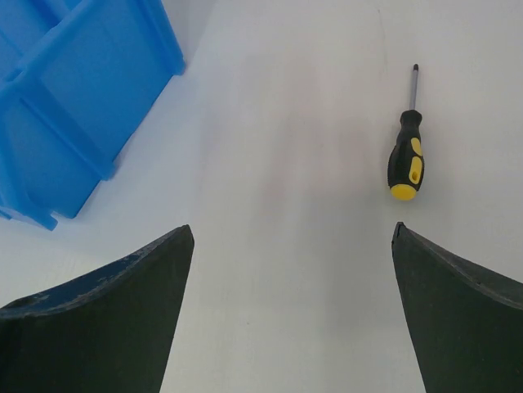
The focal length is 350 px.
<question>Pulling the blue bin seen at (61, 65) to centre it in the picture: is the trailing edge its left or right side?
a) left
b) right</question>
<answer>a) left</answer>
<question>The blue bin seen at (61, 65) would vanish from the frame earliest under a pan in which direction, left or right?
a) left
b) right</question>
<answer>b) right</answer>
